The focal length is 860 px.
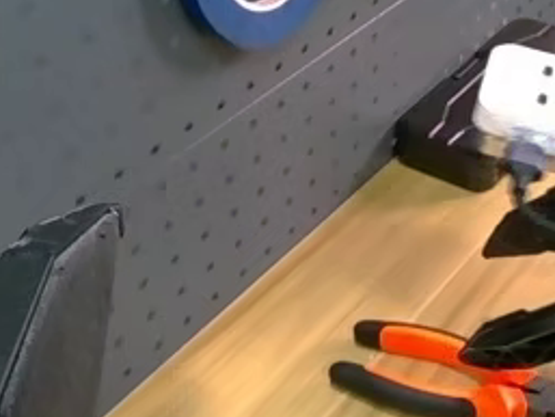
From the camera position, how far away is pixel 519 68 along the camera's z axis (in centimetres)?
36.3

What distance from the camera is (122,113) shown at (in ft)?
1.303

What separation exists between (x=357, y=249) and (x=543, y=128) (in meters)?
0.217

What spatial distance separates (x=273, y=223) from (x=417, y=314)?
0.105 meters

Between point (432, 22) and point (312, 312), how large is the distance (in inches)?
9.34

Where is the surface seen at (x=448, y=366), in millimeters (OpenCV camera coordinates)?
(94, 87, 469)

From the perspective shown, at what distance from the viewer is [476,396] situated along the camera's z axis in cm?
43.5

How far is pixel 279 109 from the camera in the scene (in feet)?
1.624

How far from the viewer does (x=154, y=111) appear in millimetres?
415

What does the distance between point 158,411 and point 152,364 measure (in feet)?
0.095

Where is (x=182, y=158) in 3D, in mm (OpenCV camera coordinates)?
(-50, -27, 443)

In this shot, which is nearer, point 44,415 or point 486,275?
point 44,415

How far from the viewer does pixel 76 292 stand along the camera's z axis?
0.353ft

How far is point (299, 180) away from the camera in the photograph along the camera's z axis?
0.538 meters

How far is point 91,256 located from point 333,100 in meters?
0.436

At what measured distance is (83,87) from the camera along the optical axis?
374mm

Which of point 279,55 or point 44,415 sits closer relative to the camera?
point 44,415

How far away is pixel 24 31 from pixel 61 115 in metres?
0.043

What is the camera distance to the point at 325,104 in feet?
1.742

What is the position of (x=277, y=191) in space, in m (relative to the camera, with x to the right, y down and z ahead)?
(0.000, -0.011, 0.522)
